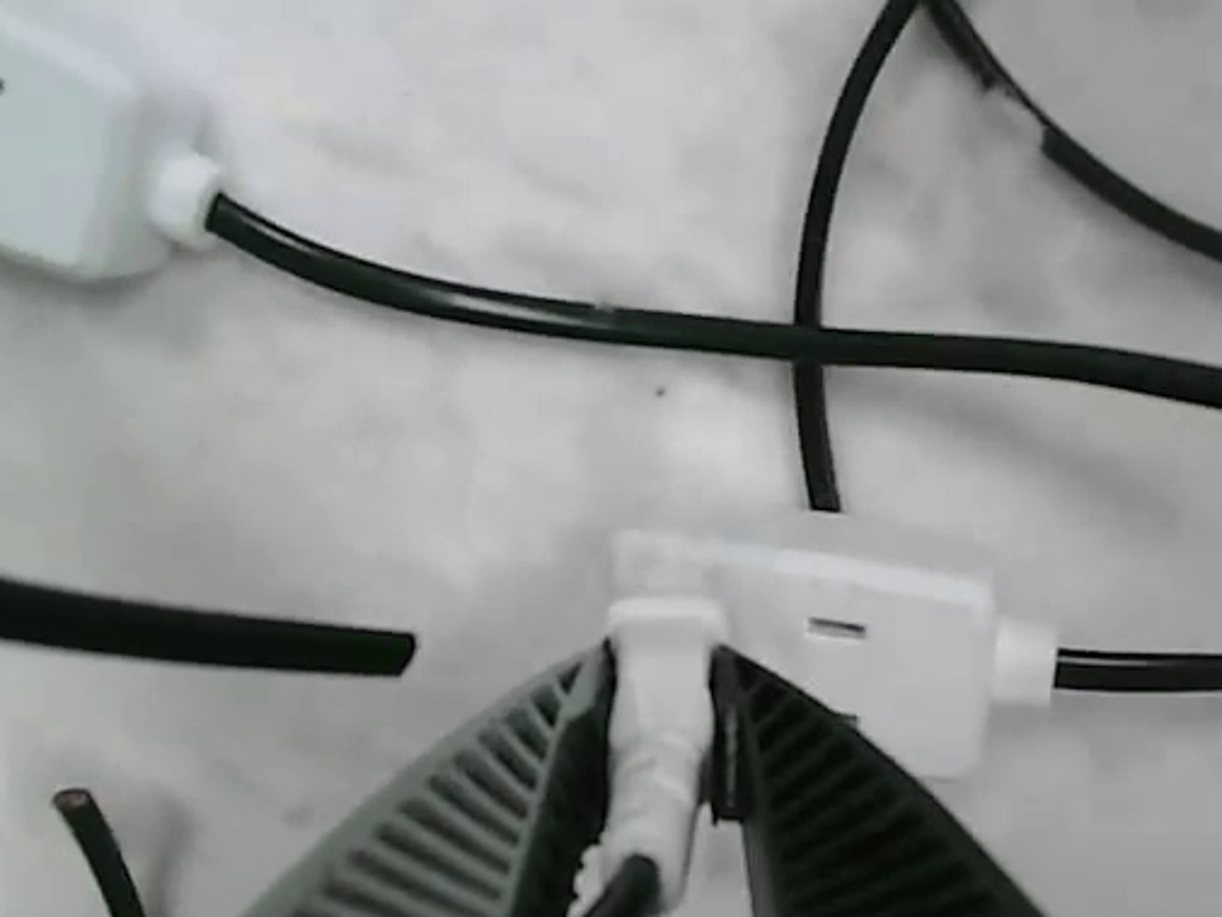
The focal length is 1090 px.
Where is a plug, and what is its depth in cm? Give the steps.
Location: (68, 168)
Edges: (16, 256), (93, 35)
Size in pixels = √((93 - 16)² + (256 - 35)²) = 234 px
True size ≈ 3.4 cm
Depth = focal length · true size / size in pixels = 1090 · 3.4 / 234 = 15.8 cm
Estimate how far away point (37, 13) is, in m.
0.15
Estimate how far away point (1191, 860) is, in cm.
16.9
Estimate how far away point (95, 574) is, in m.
0.18
